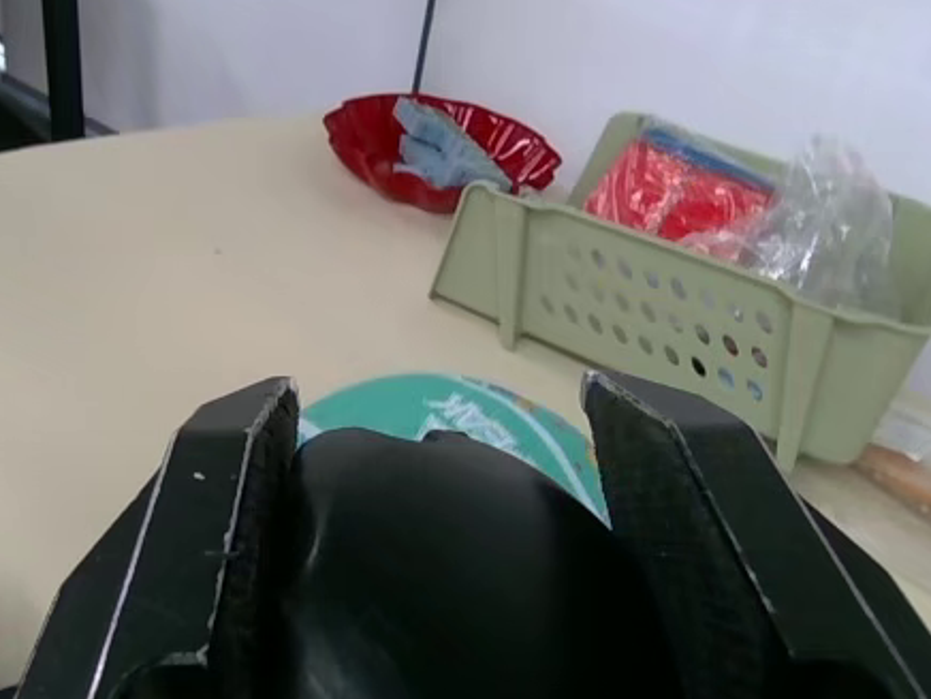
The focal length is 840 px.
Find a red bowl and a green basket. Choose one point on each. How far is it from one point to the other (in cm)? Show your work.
Red bowl: at (366, 131), depth ≈ 82.6 cm
Green basket: at (611, 293), depth ≈ 53.6 cm
Gap across the image ≈ 24.1 cm
Depth gap = 82.6 - 53.6 = 29.0 cm
Total distance = sqrt(gap across the image^2 + depth gap^2) = sqrt(24.1^2 + 29.0^2) = 37.7 cm
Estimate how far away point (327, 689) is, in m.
0.065
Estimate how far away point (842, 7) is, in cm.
67.2
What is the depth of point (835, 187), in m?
0.536
